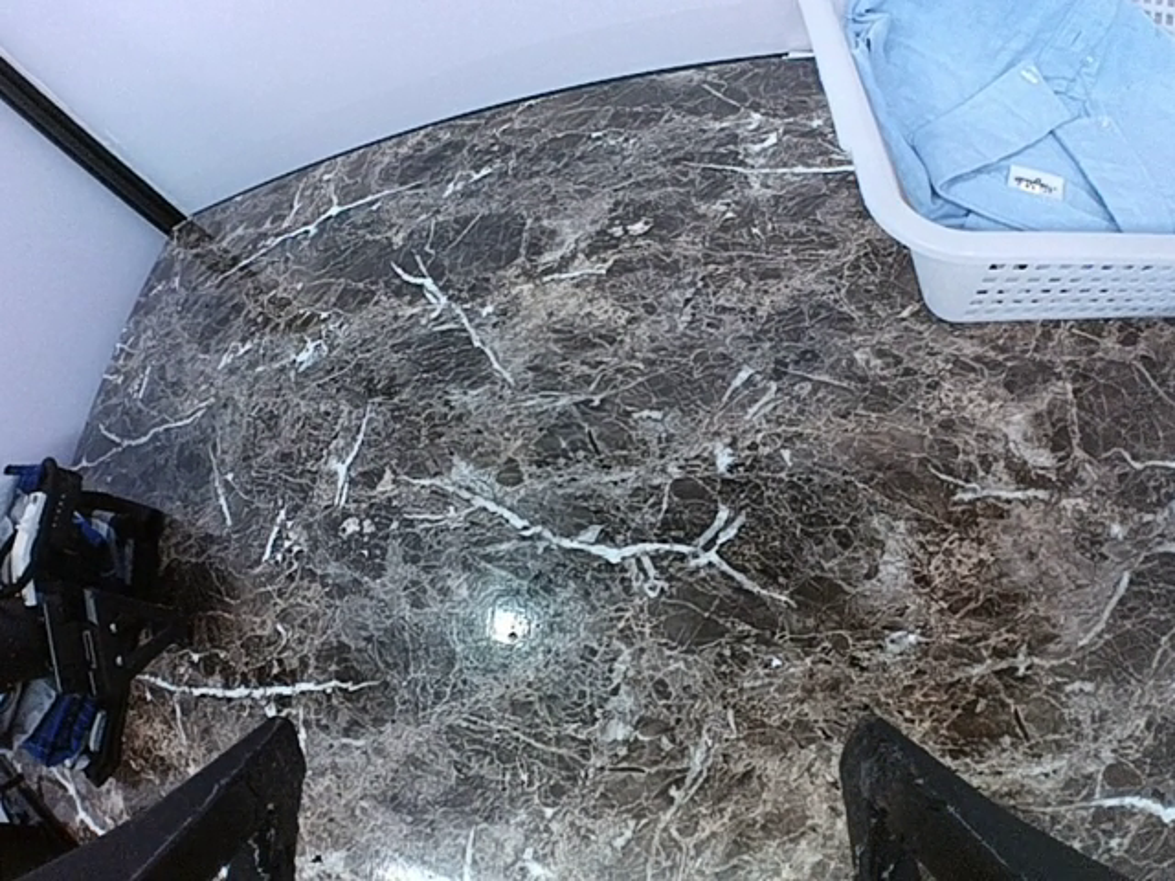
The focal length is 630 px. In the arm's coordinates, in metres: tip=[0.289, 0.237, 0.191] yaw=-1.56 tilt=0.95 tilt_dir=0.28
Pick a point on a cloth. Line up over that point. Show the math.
Cloth: pixel (1025, 114)
Spot straight below the gripper: (720, 735)
Gap right in the image: about 0.234 m
Gap up in the image: about 0.298 m
Image right, in the arm's axes = (cos(yaw), sin(yaw)) = (cos(-1.56), sin(-1.56)) = (0.011, -1.000)
Image up, in the arm's axes = (-sin(yaw), cos(yaw)) = (1.000, 0.011)
Move = gap right * image right + gap up * image up = 0.234 * (0.011, -1.000) + 0.298 * (1.000, 0.011) = (0.301, -0.231) m
New position = tip + move = (0.289, 0.237) + (0.301, -0.231) = (0.590, 0.006) m
Length of the move = sqrt(0.301^2 + (-0.231)^2) = 0.379 m
Lined up before the move (within 0.02 m)? 0.379 >= 0.02, so no
